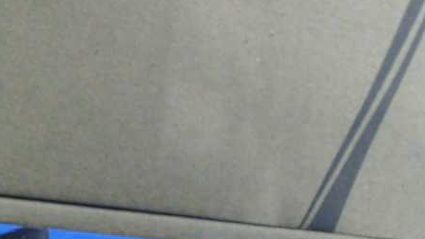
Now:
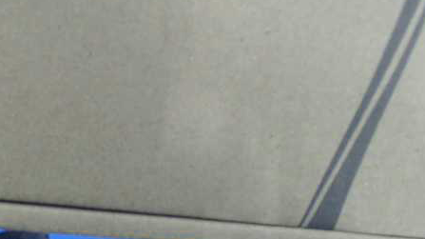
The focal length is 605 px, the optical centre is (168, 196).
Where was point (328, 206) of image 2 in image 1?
moved
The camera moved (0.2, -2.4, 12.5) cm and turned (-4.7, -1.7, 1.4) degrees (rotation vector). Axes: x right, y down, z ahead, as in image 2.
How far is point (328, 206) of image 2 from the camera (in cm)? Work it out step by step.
Match in image 1: it moved, so can't triangulate
Depth ≈ 12.2 cm
